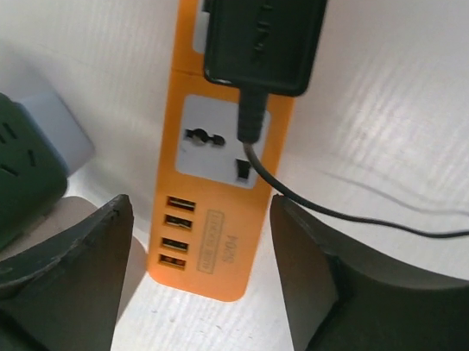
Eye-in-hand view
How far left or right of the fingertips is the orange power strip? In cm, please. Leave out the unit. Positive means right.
0.5
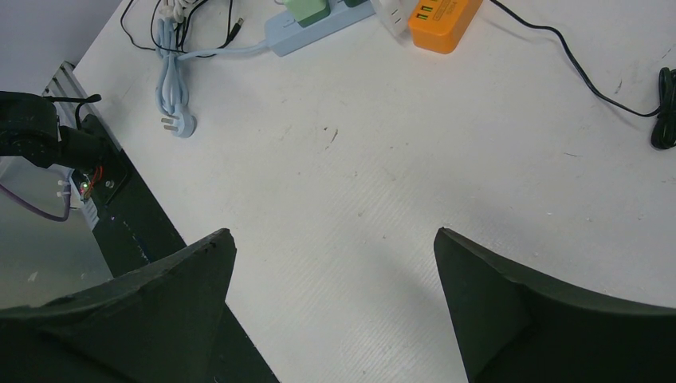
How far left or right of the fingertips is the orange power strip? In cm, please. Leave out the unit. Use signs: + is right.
9.9
